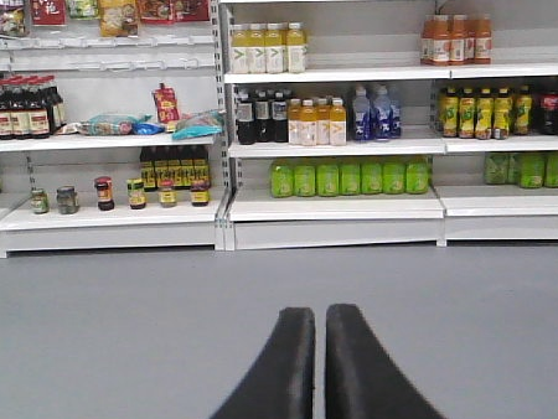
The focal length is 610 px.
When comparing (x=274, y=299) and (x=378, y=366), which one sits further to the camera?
(x=274, y=299)

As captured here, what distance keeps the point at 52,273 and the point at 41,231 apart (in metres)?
0.206

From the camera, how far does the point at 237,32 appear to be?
2343mm

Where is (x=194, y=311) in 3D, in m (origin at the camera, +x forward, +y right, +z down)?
(2.107, -0.288, 0.347)

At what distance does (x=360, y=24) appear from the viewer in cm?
257.4

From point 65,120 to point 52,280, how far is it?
755 millimetres

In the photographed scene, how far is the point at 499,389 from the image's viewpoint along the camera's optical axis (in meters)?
1.625

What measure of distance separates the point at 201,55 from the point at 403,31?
0.873 m

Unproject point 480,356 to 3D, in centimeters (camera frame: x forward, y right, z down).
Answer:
(176.8, 58.5, 42.8)

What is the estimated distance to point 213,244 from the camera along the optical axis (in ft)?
8.417

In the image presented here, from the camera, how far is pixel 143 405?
64.97 inches

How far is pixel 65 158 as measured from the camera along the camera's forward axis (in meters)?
2.797

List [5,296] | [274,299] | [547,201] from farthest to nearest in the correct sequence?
[547,201] → [5,296] → [274,299]

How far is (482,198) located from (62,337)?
169.0 centimetres

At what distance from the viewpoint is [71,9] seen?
2609 millimetres

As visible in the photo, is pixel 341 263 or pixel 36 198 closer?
pixel 341 263

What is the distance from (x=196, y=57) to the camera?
2.668 meters

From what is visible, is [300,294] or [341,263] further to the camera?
[341,263]

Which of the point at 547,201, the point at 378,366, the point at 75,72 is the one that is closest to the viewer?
the point at 378,366

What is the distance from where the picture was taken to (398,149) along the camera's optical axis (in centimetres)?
241.9

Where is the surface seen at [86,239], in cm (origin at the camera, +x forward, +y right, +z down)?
(255.9, -78.4, 12.3)

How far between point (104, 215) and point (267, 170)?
71.5 cm

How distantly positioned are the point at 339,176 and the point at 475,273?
710mm
